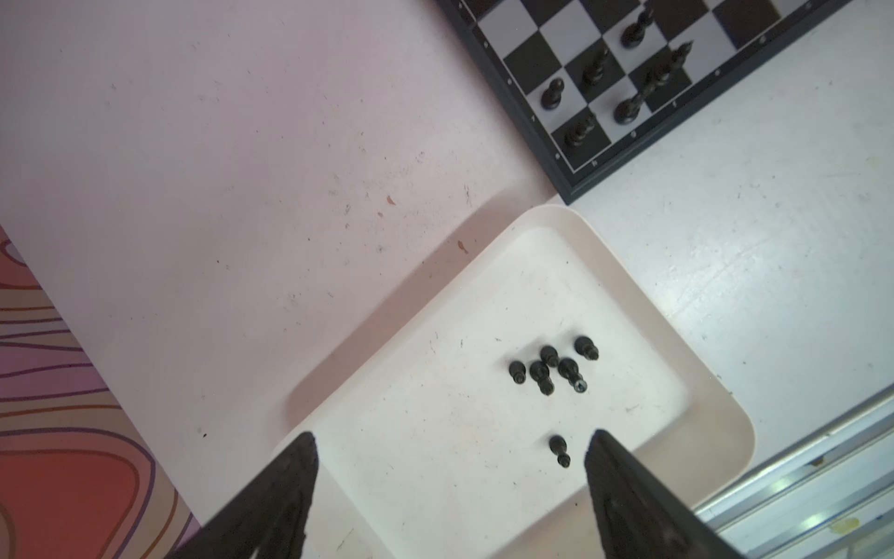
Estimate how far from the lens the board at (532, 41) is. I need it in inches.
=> 7.8
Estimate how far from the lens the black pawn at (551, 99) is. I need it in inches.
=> 7.6
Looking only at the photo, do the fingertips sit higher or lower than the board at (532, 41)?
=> lower
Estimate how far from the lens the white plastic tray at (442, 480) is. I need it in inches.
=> 9.5
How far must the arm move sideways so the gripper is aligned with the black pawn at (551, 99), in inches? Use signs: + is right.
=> 2.6
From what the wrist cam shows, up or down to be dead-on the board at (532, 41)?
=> up
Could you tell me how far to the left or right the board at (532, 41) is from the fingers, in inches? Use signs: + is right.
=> 2.2
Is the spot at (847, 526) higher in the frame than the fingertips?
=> no
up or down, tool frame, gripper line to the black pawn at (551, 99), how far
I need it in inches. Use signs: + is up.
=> 3.6
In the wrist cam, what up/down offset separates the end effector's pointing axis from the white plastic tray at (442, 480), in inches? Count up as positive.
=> -6.0
